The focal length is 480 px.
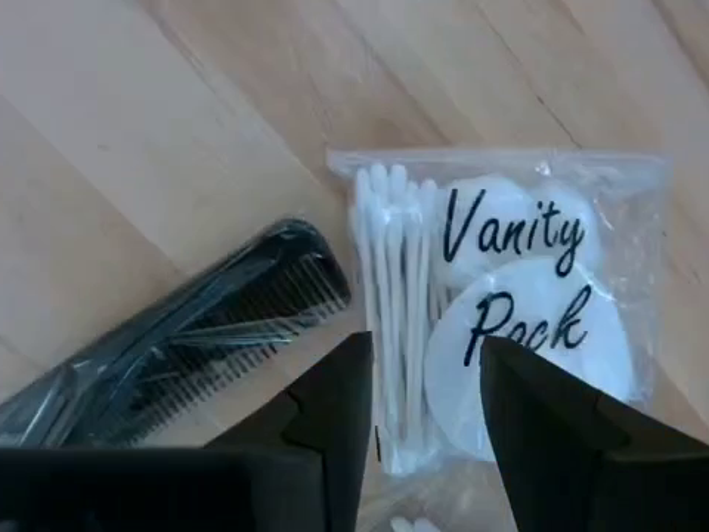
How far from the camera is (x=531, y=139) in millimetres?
139

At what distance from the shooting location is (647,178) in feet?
0.48

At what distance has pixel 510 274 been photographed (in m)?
0.13

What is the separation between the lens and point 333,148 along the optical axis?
0.13 metres

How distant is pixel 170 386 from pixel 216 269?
34 mm

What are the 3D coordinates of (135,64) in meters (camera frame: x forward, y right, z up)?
(0.125, -0.056, 0.051)

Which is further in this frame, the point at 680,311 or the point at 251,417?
the point at 680,311

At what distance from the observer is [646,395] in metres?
0.15

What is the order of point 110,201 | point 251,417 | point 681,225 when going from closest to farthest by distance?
point 251,417 < point 110,201 < point 681,225

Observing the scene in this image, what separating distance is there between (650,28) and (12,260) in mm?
192

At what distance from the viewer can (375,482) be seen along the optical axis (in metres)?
0.15

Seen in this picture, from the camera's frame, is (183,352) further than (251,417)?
Yes

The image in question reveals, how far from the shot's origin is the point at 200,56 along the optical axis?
0.13 meters

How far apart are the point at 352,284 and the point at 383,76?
0.06m

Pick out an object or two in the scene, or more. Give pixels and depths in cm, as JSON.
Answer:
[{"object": "wrapped black comb", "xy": [189, 348], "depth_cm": 13.0}]

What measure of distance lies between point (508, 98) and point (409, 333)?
74 mm

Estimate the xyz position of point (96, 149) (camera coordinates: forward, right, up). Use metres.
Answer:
(0.126, -0.066, 0.030)

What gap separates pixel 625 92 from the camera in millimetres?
141
